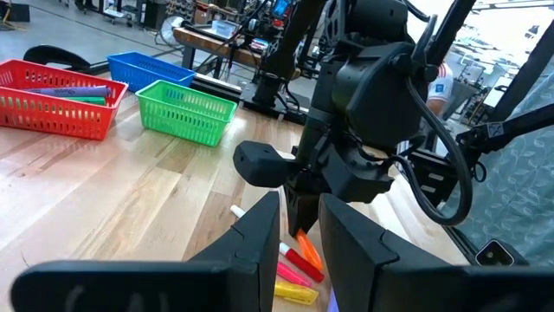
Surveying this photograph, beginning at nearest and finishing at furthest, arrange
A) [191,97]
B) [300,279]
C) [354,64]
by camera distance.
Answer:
[354,64] < [300,279] < [191,97]

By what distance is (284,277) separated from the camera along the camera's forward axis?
0.289 meters

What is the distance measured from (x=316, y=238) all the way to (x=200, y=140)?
0.253 metres

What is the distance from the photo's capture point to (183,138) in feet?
1.563

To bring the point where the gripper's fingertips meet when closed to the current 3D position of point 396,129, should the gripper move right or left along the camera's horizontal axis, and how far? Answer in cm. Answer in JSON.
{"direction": "right", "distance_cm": 7.9}

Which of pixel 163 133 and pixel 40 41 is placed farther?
pixel 40 41

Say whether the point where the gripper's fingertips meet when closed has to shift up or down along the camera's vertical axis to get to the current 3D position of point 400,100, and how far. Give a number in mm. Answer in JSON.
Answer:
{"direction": "up", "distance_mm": 63}

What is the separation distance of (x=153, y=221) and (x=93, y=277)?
0.957 ft

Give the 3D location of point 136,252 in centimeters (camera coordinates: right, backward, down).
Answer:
(-13.3, -26.0, 8.7)

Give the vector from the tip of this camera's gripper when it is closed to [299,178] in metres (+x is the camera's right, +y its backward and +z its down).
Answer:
(0.011, -0.192, 0.001)

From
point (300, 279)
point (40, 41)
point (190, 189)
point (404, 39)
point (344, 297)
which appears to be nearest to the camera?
point (344, 297)

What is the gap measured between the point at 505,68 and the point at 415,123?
3.504 meters

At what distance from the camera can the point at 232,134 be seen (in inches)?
21.92

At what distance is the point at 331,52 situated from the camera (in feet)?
0.874

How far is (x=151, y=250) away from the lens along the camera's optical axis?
0.266m

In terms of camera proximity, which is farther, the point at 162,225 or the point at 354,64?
the point at 162,225

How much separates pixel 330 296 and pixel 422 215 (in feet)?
1.030

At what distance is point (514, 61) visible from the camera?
108.87 inches

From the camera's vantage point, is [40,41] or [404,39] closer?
[404,39]

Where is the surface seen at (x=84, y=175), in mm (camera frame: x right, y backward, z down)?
(-228, -325, 19)

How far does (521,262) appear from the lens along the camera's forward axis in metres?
0.360

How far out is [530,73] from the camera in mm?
1154

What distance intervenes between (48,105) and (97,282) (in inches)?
16.55

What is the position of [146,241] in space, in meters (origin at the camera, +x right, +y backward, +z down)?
(-0.130, -0.274, 0.080)

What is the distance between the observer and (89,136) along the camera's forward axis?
384 mm

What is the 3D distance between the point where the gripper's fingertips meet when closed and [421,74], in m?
0.156

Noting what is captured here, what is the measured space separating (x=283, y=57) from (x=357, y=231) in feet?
2.027
